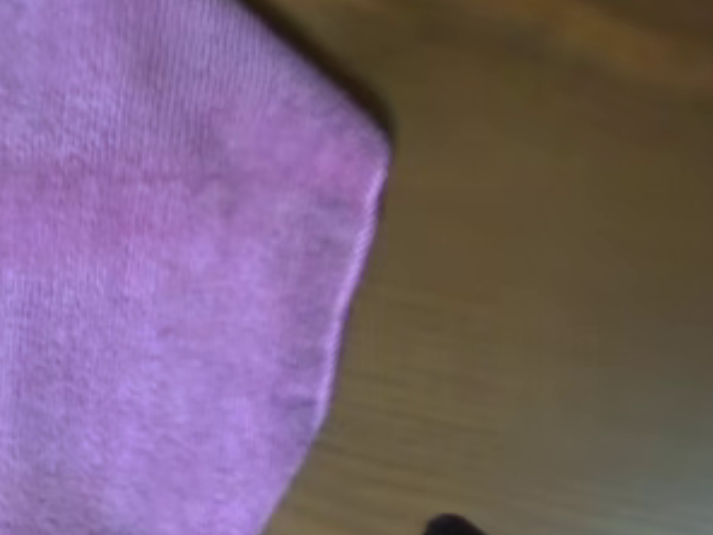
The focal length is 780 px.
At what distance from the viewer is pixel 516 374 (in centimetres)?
27.7

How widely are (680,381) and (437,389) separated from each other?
0.084m

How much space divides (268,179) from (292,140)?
0.044 feet

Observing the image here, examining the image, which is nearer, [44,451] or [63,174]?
[63,174]

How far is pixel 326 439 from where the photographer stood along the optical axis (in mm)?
267

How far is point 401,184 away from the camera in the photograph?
0.249 m

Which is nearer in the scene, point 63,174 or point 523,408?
point 63,174

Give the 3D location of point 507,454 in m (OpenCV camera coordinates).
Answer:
(0.050, 0.065, 0.285)

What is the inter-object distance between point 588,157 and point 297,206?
0.093m

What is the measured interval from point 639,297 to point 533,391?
0.149 ft

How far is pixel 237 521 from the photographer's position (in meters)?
0.261

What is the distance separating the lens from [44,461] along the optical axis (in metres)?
0.238

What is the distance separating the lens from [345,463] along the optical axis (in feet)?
0.888

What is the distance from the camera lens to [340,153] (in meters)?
0.233

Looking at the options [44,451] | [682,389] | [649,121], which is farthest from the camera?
[682,389]

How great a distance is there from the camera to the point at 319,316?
247 millimetres

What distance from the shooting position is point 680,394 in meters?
0.294

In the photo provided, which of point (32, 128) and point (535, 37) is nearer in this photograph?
point (32, 128)

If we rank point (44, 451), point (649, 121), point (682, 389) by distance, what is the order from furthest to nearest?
point (682, 389), point (649, 121), point (44, 451)

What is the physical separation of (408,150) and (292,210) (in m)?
0.040

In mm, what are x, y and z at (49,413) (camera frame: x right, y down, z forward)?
(-97, 47, 235)

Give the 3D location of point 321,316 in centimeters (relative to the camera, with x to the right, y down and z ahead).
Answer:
(-1.2, 1.5, 24.7)
